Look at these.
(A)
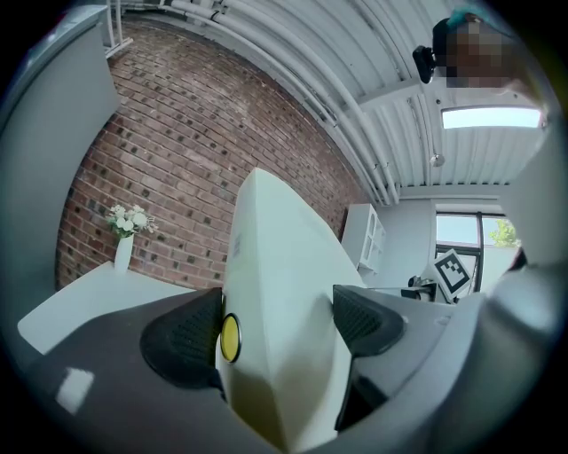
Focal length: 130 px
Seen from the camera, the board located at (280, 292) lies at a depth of 7 centimetres.
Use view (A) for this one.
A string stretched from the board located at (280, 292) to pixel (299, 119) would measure 147 centimetres.
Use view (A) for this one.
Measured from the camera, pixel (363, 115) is 97 centimetres away.
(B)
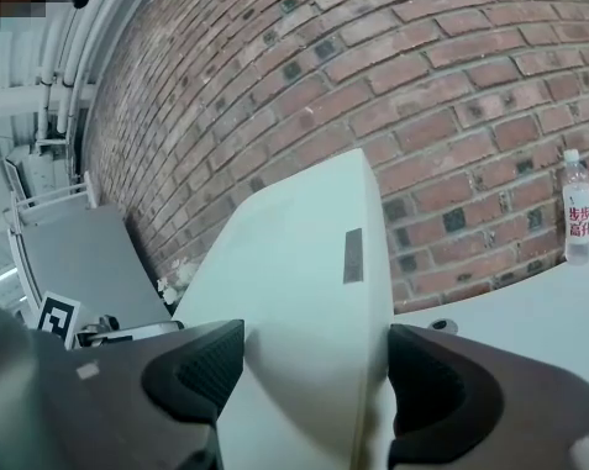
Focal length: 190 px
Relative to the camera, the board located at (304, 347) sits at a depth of 8 centimetres.
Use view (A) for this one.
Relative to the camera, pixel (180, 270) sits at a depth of 61 centimetres.
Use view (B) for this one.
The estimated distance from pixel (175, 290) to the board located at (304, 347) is 55 centimetres.
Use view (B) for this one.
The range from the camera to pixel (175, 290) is 49 centimetres.
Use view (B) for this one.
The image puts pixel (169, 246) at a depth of 73 centimetres.
